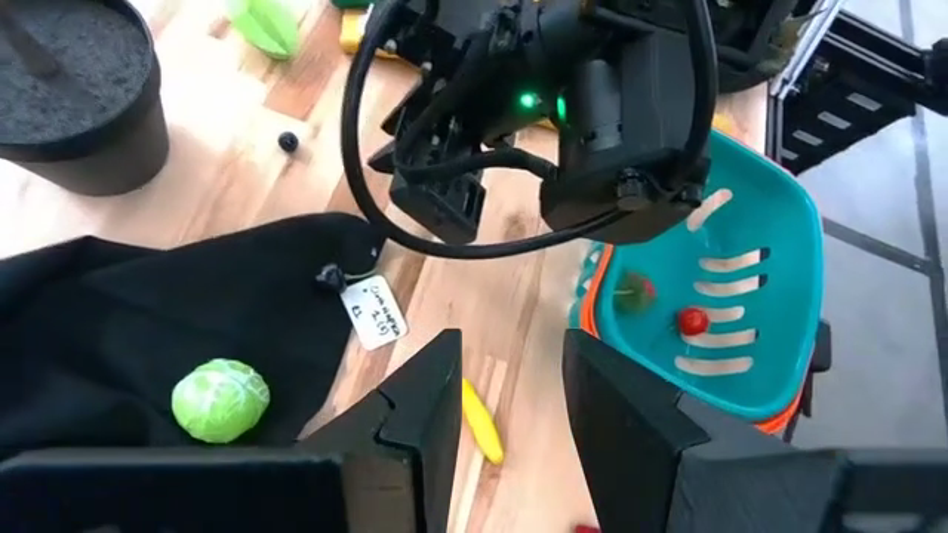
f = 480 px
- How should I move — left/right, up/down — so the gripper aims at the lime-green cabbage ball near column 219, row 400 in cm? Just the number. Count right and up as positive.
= (-16.2, -11.2)
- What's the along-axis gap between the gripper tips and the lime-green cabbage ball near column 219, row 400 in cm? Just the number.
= 14.0
